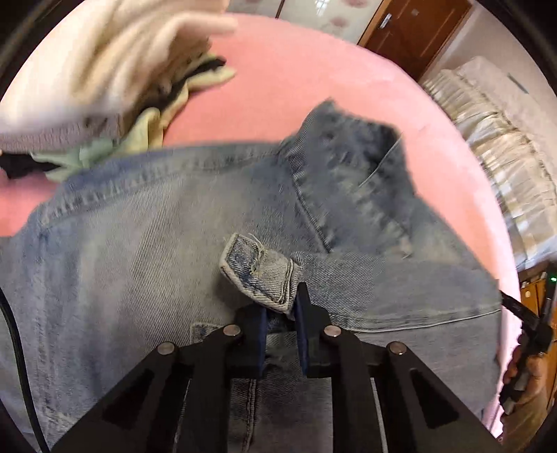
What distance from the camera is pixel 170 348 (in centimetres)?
6.6

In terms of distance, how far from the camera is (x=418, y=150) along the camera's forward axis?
0.287 metres

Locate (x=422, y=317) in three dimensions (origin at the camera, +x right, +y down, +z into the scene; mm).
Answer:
(129, 72, 149)

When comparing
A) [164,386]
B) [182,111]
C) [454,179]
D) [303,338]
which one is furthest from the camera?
[454,179]

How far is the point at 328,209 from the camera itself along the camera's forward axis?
15.9cm

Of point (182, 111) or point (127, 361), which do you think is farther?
point (182, 111)

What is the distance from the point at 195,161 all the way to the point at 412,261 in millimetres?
200

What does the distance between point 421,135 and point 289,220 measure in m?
0.392

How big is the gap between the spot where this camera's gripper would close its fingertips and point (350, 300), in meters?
0.050

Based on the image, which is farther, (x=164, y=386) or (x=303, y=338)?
(x=303, y=338)

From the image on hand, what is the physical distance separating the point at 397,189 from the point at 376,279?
0.314 feet

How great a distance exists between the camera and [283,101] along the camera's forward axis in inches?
9.25

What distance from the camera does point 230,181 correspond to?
0.478ft

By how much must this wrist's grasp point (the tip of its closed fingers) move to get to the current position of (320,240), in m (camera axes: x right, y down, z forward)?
(0.029, -0.032, 0.015)

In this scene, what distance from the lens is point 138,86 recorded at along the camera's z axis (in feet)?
0.343

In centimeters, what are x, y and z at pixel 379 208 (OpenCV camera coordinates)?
(9.3, -2.5, 17.9)

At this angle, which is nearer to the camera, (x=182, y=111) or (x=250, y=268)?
(x=250, y=268)

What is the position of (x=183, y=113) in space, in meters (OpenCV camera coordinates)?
(-0.101, -0.133, 0.187)

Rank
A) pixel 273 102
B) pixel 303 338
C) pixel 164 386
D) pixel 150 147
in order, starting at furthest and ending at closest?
pixel 273 102, pixel 150 147, pixel 303 338, pixel 164 386

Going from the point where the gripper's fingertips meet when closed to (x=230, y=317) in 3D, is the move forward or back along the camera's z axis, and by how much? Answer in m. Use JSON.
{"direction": "back", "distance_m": 0.020}

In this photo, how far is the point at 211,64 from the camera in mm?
219

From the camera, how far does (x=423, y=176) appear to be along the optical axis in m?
0.251

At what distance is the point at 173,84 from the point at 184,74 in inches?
1.21

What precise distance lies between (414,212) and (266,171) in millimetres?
153

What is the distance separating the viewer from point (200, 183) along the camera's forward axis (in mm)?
137

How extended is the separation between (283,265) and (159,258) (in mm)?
73

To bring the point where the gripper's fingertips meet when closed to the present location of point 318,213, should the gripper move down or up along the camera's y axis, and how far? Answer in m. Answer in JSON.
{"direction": "up", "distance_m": 0.051}
